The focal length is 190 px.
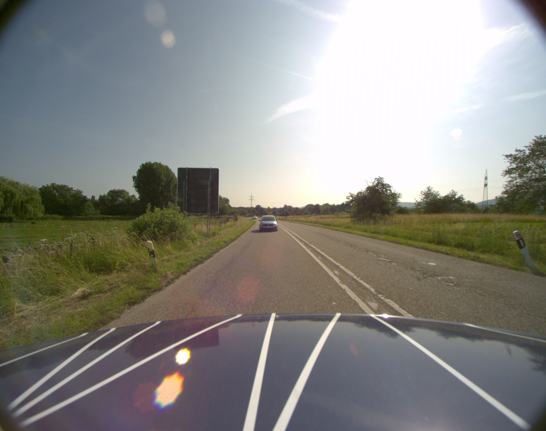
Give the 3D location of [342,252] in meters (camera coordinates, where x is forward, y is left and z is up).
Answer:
(8.11, -2.89, -1.47)

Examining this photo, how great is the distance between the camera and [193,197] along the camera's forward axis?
1433cm

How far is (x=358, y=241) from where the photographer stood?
1122 centimetres

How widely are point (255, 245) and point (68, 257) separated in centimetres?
736

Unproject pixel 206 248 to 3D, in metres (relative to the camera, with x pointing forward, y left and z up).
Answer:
(10.59, 3.72, -1.68)

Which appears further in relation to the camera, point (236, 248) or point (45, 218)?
point (45, 218)

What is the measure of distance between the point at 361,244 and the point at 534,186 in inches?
1822

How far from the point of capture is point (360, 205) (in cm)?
3057

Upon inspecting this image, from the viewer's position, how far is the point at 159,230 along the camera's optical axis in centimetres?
943

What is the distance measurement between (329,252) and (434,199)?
66.4 m

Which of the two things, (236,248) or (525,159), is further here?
(525,159)

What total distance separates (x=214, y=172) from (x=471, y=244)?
14847 millimetres

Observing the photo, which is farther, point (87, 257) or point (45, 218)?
point (45, 218)

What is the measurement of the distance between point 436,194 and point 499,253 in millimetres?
62780

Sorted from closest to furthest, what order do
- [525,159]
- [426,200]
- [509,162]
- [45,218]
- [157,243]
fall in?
1. [157,243]
2. [525,159]
3. [509,162]
4. [426,200]
5. [45,218]

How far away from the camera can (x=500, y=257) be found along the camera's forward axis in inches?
267

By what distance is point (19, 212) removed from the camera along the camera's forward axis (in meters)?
54.8

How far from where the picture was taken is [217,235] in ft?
51.5

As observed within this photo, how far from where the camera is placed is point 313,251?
27.5ft

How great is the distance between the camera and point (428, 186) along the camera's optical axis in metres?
58.5

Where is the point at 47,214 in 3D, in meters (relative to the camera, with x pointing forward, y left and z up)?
(68.38, 80.68, 0.95)

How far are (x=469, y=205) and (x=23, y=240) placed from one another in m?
96.8

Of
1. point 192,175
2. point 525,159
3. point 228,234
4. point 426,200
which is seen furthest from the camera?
point 426,200
